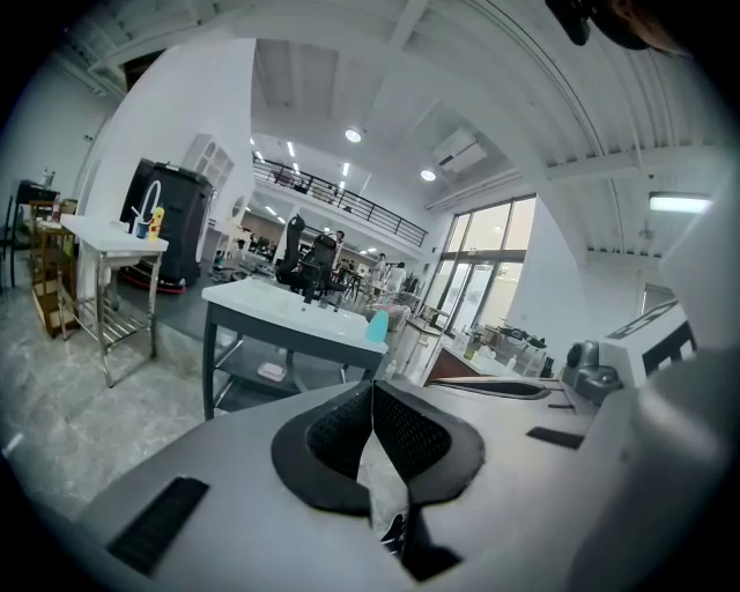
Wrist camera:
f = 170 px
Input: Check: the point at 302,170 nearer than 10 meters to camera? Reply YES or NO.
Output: YES
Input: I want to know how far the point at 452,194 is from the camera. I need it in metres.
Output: I'd estimate 5.40 meters.
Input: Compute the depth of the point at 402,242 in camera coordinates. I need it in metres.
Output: 6.89 meters or so.
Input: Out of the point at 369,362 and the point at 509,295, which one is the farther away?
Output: The point at 509,295, it's more distant.
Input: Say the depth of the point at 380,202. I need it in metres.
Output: It's 6.78 meters away.
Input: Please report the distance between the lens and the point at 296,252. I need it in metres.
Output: It's about 2.01 meters away.
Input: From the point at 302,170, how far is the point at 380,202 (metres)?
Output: Just about 3.69 meters.
